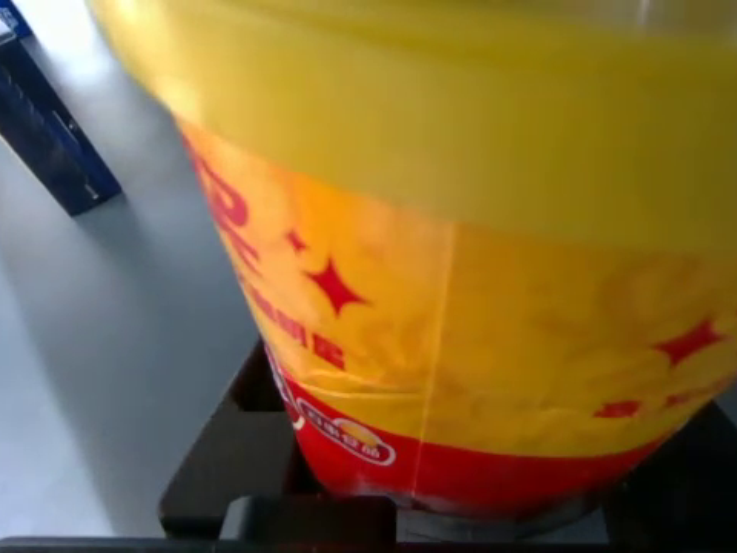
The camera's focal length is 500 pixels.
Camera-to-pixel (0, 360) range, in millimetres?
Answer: 300 mm
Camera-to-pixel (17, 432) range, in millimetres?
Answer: 272 mm
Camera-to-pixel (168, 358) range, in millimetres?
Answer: 280 mm
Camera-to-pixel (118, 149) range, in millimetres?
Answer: 369 mm
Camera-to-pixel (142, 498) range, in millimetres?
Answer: 240 mm
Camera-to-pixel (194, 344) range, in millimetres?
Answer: 279 mm
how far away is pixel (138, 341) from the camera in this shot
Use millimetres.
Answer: 290 mm
